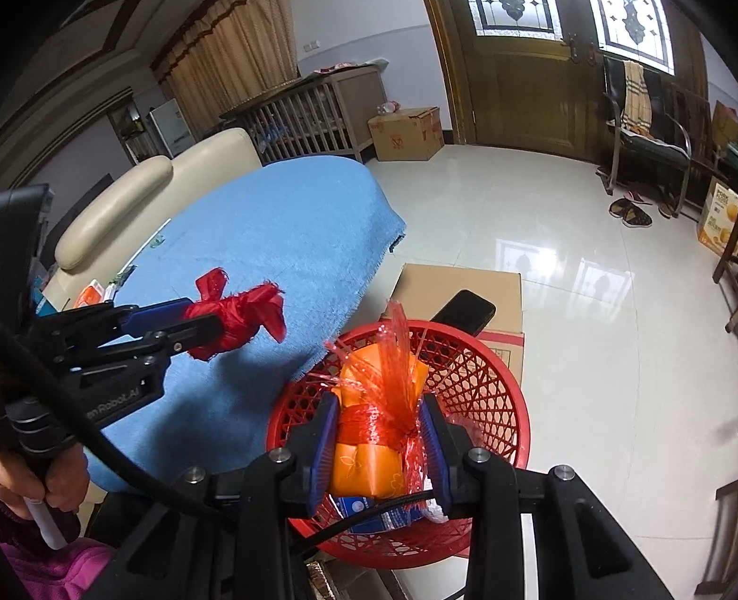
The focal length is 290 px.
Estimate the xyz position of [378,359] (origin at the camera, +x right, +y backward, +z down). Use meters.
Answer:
(0.004, -0.124, 0.026)

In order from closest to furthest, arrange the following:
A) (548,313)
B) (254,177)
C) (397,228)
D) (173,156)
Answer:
(397,228)
(254,177)
(548,313)
(173,156)

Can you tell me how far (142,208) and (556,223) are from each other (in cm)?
179.8

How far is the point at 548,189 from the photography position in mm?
1462

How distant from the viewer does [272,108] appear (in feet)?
6.510

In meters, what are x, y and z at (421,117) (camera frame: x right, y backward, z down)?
(0.377, -1.835, -1.362)

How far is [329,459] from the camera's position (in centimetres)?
8.7

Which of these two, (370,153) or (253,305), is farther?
(370,153)

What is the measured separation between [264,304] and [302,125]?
2.391 meters

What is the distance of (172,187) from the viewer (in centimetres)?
80.8

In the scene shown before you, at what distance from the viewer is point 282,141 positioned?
7.420 ft

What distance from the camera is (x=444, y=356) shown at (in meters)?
0.304

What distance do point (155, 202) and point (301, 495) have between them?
1.091m

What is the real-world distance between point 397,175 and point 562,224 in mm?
1192

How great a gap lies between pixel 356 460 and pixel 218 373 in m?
0.229

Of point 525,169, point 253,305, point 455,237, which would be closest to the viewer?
point 253,305

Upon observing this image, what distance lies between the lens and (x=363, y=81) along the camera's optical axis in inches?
72.43

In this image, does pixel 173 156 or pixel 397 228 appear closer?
pixel 397 228

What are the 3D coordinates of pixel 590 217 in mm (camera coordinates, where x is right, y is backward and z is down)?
(1199, -1201, -482)

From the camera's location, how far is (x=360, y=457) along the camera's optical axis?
9.2 cm

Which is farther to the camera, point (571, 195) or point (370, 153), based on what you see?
point (370, 153)

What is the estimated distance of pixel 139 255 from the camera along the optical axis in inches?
27.08

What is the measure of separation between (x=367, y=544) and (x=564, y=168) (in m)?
2.338
